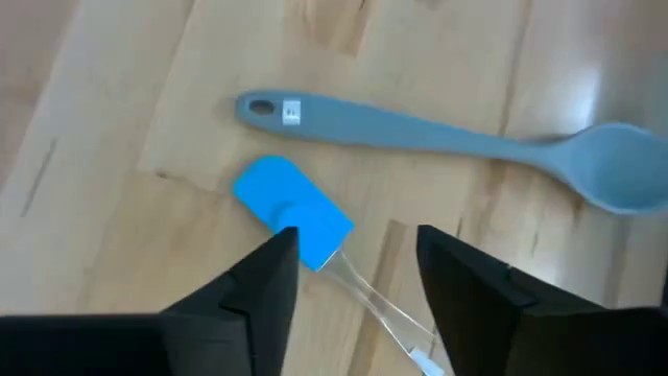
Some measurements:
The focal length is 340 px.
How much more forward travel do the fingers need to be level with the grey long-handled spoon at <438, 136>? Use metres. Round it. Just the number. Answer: 0.09
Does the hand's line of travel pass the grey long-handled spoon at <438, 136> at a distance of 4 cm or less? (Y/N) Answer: N.
